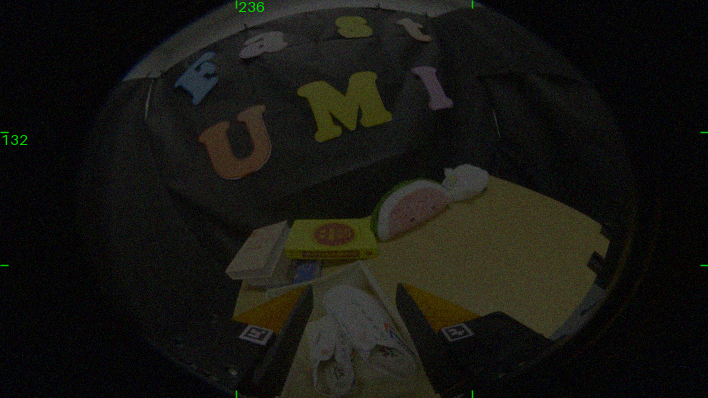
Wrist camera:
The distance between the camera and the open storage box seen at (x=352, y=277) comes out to 28.5 cm.
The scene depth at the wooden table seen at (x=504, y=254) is 34.2 cm.
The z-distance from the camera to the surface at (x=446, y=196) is 59.4 cm.
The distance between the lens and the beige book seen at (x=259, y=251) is 49.5 cm.
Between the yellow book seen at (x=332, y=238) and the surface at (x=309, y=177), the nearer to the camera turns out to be the yellow book seen at (x=332, y=238).
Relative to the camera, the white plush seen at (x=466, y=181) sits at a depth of 58.8 cm.
